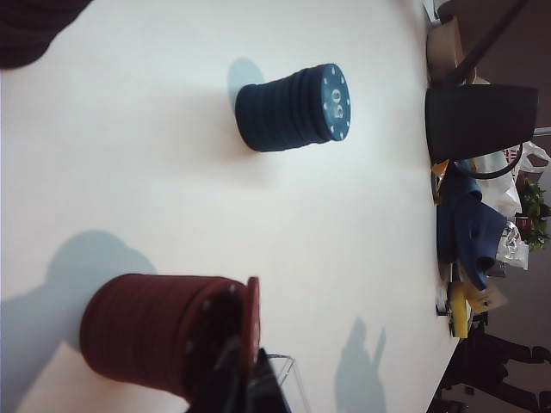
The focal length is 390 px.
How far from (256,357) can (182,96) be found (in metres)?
0.133

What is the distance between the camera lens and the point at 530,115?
65.9cm

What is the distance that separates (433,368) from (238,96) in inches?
25.94

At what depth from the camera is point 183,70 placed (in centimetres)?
18.3

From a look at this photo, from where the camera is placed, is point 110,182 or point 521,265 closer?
point 110,182

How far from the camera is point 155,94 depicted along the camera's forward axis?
168 mm

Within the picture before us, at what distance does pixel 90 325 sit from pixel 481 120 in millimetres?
713

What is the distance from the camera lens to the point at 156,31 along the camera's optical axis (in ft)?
0.557

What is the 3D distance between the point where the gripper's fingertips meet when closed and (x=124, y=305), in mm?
56

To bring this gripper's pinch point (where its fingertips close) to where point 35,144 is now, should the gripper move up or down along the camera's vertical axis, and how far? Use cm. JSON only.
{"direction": "up", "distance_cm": 5.8}

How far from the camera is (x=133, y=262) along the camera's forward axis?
0.511ft

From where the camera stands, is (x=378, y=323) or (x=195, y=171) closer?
(x=195, y=171)

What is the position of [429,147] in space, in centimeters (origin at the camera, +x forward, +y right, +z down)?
(72.9, 27.2, -11.2)

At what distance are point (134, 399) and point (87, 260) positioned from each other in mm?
60

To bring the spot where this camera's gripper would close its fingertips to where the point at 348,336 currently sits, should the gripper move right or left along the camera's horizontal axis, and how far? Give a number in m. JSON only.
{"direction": "right", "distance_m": 0.068}

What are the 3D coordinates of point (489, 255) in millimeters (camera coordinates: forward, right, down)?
(759, 399, 94)

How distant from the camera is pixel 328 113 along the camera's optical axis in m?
0.192

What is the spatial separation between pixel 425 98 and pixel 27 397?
2.430 feet

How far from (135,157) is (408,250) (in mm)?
480

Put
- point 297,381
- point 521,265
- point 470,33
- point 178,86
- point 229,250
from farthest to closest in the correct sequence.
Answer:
point 521,265 → point 470,33 → point 297,381 → point 229,250 → point 178,86

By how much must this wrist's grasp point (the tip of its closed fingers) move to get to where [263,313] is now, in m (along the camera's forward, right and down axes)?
(0.141, -0.002, 0.026)

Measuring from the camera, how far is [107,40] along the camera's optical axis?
14.9 centimetres

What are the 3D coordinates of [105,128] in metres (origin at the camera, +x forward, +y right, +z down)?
(0.147, -0.066, -0.030)

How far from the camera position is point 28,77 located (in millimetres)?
124

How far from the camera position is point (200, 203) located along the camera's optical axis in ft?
0.623

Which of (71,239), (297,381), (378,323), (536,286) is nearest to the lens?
(71,239)

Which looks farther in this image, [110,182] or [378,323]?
[378,323]
